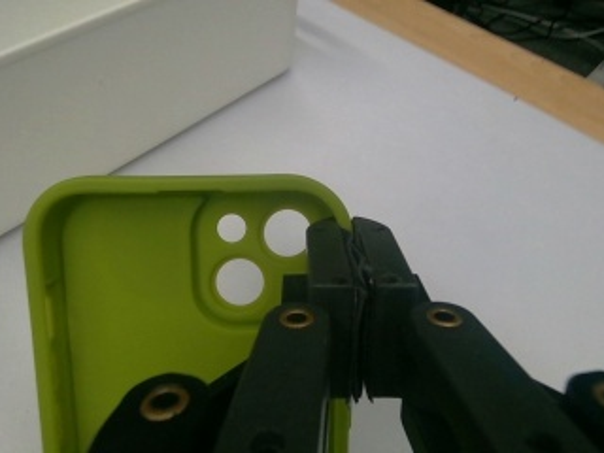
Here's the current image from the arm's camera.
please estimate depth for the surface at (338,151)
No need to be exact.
The camera is 27 cm from the surface at (338,151).
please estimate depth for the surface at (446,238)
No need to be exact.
The camera is 24 cm from the surface at (446,238).
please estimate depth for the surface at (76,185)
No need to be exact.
The camera is 9 cm from the surface at (76,185).
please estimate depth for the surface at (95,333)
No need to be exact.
The camera is 10 cm from the surface at (95,333).
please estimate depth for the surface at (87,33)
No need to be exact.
The camera is 19 cm from the surface at (87,33).
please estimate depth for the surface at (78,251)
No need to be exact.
The camera is 9 cm from the surface at (78,251).
